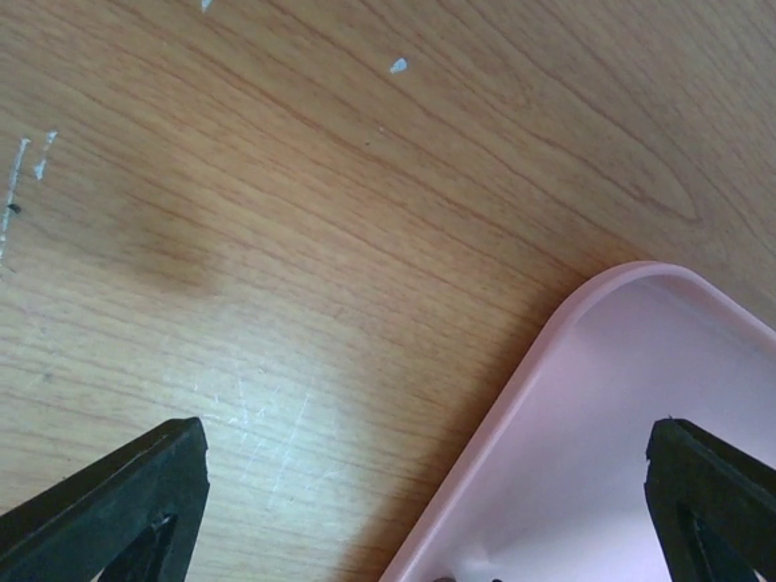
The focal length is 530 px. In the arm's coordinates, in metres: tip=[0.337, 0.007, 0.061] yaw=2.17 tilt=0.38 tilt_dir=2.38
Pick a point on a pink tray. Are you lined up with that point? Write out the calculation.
Pink tray: at (539, 502)
Where the gripper would land: (360, 334)
Offset right in the picture ~ 0.060 m
Offset up in the picture ~ -0.077 m
Picture right, in the arm's axes = (cos(yaw), sin(yaw)) = (cos(2.17), sin(2.17)) = (-0.564, 0.826)
Picture up, in the arm's axes = (-sin(yaw), cos(yaw)) = (-0.826, -0.564)
Move = offset right * picture right + offset up * picture up = 0.060 * (-0.564, 0.826) + (-0.077) * (-0.826, -0.564) = (0.030, 0.093) m
Goal = tip + move = (0.337, 0.007) + (0.030, 0.093) = (0.367, 0.100) m
Distance to move = sqrt(0.030**2 + 0.093**2) = 0.098 m
Lined up (within 0.02 m)? 0.098 >= 0.02, so no
